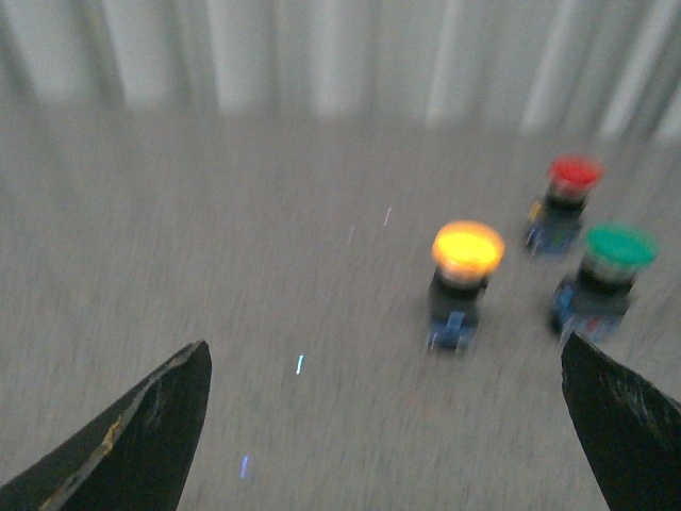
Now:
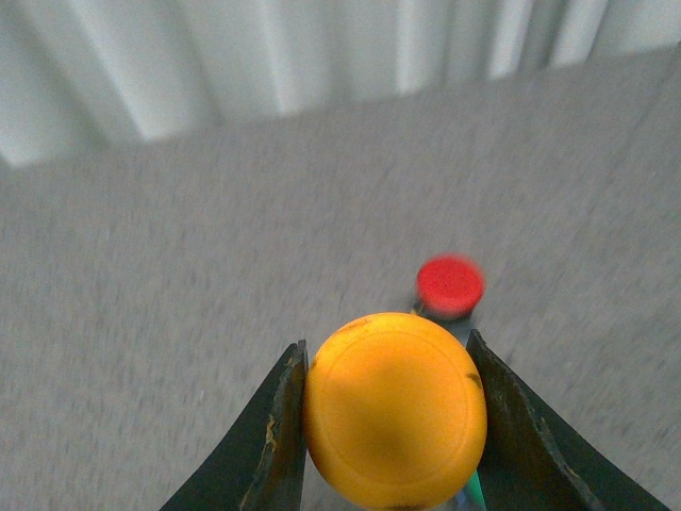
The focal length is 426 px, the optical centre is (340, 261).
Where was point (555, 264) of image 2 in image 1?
[652, 229]
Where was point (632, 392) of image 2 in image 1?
out of view
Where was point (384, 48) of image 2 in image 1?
[522, 86]
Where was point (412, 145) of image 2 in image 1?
[533, 152]
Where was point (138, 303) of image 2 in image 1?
[311, 185]
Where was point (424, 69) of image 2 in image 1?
[549, 111]
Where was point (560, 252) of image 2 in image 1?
[657, 225]
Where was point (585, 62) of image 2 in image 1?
out of view
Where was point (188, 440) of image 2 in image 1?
[344, 253]
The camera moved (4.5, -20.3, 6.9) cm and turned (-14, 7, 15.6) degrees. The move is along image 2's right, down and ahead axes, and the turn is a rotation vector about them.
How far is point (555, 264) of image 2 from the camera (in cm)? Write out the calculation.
Same point in image 1: (652, 229)
Lens distortion: small
With the camera's turn undone = (652, 229) rotated by (14, -7, -15.6) degrees = (564, 51)
Parallax in y = 51 - 264 = -213 px
Pixels from centre = 51 - 261 = -210 px
Depth = (focal length · move down - pixels from centre · move ahead) / parallax = (426 · (-20.3) - (-210) · 6.9) / (-213) = (-8647.8 - (-1449)) / (-213) = -7198.8 / (-213) = 33.8 cm
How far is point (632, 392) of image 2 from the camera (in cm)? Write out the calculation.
Same point in image 1: out of view, so can't triangulate
Estimated depth ≈ 26.9 cm
